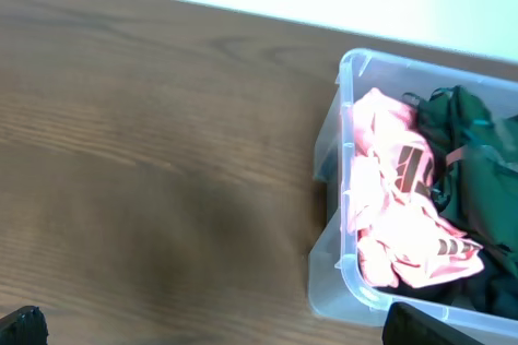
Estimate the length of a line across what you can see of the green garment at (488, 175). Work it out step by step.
Actual size: about 15.8 cm
Opposite edges: (474, 95), (506, 269)
Size in pixels = sqrt((506 - 474)^2 + (269 - 95)^2) = 177 px
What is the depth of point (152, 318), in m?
0.353
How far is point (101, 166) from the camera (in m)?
0.431
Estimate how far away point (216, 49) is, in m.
0.556
